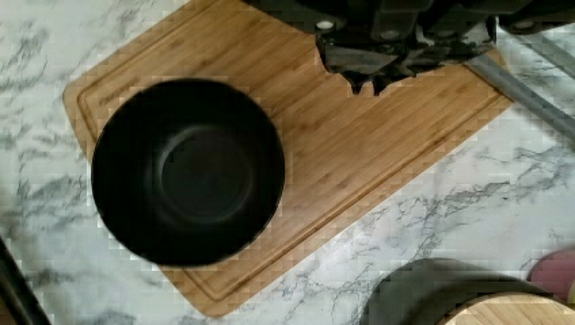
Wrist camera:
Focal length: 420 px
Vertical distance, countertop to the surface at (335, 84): 1.7cm
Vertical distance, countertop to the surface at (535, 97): 2.5cm
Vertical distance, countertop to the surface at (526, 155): 0.0cm
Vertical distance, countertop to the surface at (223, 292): 1.9cm
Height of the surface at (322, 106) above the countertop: 1.7cm
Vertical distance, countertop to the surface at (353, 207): 1.5cm
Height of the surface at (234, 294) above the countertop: 1.9cm
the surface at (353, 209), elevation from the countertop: 1.5cm
